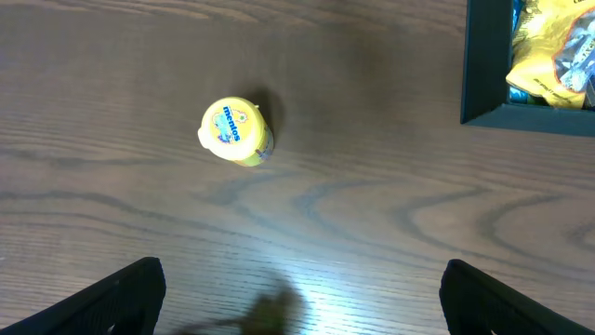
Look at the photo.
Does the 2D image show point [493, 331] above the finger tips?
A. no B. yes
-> A
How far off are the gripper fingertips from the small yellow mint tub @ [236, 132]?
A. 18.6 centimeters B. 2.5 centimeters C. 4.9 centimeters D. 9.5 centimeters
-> A
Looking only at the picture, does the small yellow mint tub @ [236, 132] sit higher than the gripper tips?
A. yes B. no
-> A
